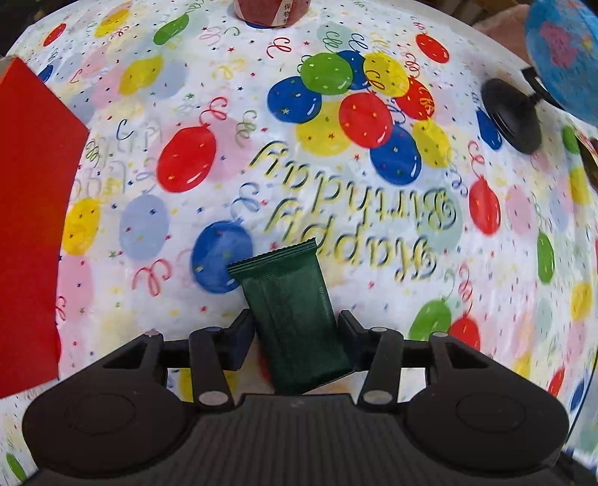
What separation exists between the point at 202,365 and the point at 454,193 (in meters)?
0.207

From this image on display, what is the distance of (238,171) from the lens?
17.7cm

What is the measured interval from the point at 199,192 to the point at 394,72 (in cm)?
19.8

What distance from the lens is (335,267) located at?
0.175m

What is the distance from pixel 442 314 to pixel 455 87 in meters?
0.217

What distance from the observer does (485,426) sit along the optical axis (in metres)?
0.042

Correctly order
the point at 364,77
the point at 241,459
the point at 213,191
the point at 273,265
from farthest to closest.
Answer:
1. the point at 364,77
2. the point at 213,191
3. the point at 273,265
4. the point at 241,459

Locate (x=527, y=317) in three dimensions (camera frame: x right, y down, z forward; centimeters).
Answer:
(21.1, 6.3, 18.4)

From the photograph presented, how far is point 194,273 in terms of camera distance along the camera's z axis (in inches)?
6.50

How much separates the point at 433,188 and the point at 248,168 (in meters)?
0.136

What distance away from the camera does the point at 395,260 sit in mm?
179

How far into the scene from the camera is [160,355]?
0.082 meters

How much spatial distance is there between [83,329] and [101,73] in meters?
0.231

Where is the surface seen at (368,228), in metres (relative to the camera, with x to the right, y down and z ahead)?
(0.048, -0.014, 0.181)

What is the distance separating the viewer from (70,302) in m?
0.153

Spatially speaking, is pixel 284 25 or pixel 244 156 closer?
pixel 244 156

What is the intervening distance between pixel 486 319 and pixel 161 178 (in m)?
0.265

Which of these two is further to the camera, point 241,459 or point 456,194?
point 456,194

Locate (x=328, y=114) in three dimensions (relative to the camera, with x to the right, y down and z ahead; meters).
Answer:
(0.024, -0.100, 0.190)

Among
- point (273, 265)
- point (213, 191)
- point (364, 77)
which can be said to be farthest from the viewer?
point (364, 77)

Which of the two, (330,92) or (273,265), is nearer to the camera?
(273,265)

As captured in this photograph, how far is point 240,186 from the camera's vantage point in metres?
0.175

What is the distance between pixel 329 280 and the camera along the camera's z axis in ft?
0.568
